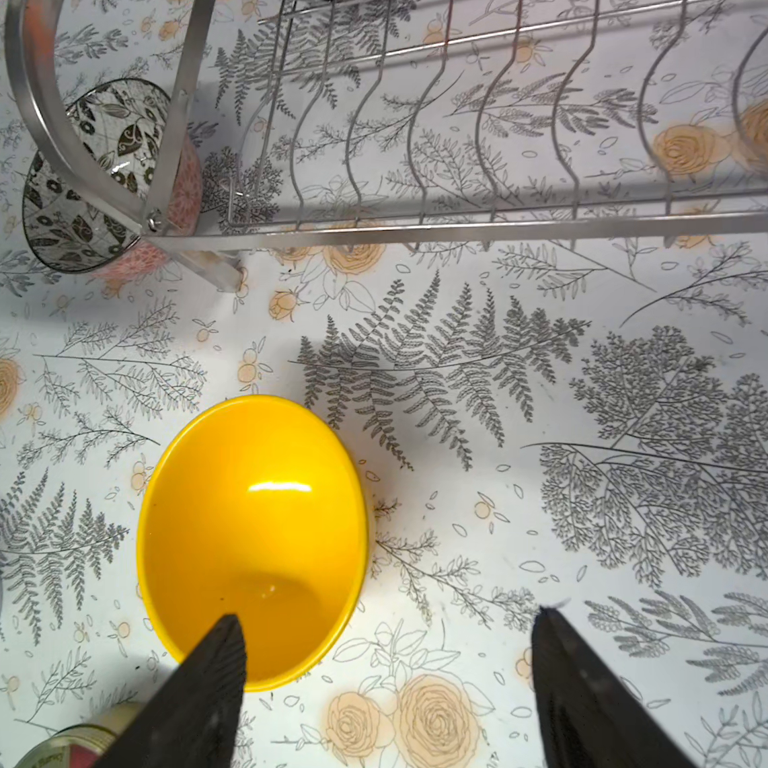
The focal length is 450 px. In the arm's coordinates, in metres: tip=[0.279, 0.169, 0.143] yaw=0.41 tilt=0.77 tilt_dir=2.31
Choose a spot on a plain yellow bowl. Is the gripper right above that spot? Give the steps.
Plain yellow bowl: at (253, 517)
Spot straight below the gripper: (467, 563)
Error right in the image ≈ -0.111 m
Error up in the image ≈ 0.018 m
Image right, in the arm's axes = (cos(yaw), sin(yaw)) = (cos(0.41), sin(0.41)) = (0.917, 0.399)
Image up, in the arm's axes = (-sin(yaw), cos(yaw)) = (-0.399, 0.917)
Move = error right × image right + error up × image up = -0.111 × (0.917, 0.399) + 0.018 × (-0.399, 0.917) = (-0.109, -0.028) m
Goal = tip + move = (0.279, 0.169) + (-0.109, -0.028) = (0.170, 0.141) m
Length of the move = √((-0.109)² + (-0.028)²) = 0.113 m
Lined up (within 0.02 m)? 0.113 ≥ 0.02, so no
